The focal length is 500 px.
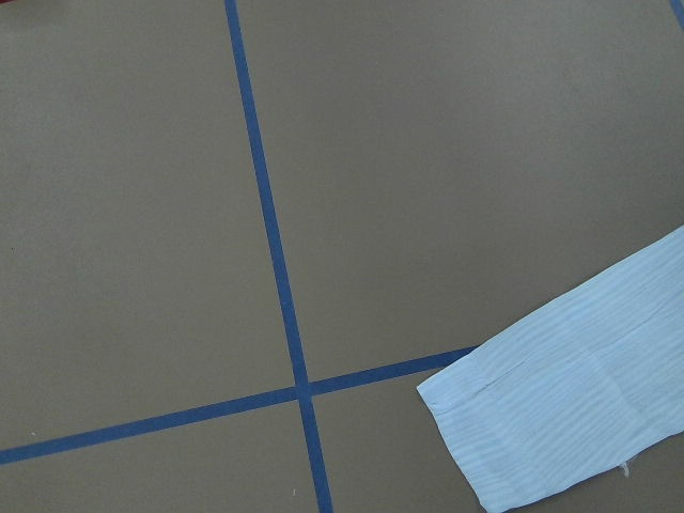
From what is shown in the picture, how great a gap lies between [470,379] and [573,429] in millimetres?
80

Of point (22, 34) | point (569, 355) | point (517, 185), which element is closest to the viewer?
point (569, 355)

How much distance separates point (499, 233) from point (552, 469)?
177 mm

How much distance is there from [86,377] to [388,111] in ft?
1.05

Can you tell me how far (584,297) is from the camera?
0.38 metres

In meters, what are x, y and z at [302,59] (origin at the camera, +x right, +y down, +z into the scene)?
(-0.035, -0.175, 0.435)

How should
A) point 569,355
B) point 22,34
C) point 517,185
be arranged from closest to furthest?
point 569,355 → point 517,185 → point 22,34

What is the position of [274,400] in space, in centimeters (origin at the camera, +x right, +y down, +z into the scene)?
(-5.1, 10.4, 36.8)

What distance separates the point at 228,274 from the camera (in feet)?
1.28

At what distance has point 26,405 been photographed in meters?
0.37

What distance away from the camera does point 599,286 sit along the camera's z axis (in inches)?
15.11

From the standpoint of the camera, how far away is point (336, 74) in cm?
43.1

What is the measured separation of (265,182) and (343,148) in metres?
0.07

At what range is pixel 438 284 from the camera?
388 millimetres

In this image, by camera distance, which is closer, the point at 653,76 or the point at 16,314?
the point at 16,314

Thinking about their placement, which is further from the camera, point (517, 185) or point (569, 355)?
point (517, 185)

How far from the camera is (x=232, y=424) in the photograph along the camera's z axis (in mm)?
364

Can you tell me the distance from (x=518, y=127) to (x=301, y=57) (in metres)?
0.20

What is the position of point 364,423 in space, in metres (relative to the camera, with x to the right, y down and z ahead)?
(0.016, 0.120, 0.364)

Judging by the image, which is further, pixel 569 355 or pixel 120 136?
pixel 120 136

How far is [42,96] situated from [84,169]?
82 millimetres

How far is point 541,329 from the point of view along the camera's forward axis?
0.38 m

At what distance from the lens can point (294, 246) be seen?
1.297ft
